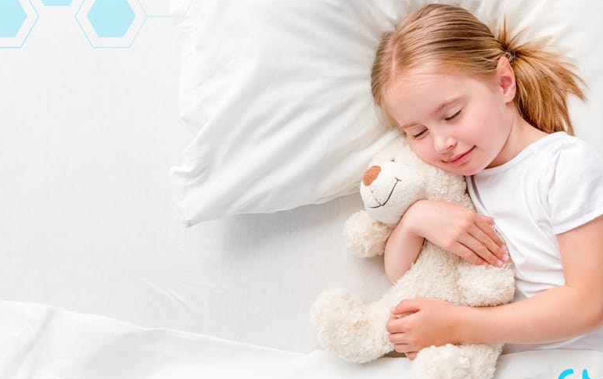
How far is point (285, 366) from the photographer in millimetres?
1034

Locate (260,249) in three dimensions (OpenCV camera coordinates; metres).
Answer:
(-0.07, 0.10, 1.10)

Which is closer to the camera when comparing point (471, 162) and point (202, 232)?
point (471, 162)

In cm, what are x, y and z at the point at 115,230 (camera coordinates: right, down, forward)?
(-31, 7, 114)

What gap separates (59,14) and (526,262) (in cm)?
90

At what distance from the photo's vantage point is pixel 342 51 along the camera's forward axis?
103cm

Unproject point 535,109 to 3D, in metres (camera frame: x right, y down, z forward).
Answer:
(0.34, -0.12, 0.99)

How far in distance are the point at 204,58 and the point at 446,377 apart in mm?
576

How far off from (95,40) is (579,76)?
0.81 meters

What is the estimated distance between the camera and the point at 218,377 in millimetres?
1033

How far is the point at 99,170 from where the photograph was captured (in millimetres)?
1162

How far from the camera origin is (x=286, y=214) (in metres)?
1.10

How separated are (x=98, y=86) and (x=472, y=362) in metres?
0.76

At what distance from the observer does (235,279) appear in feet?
3.59

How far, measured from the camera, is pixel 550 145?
94cm

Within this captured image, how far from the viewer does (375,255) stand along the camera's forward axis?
106cm

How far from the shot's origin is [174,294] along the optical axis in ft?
3.62

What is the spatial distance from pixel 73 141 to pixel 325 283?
493 millimetres

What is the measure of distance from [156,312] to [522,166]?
2.00 ft

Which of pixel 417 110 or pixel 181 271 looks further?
pixel 181 271
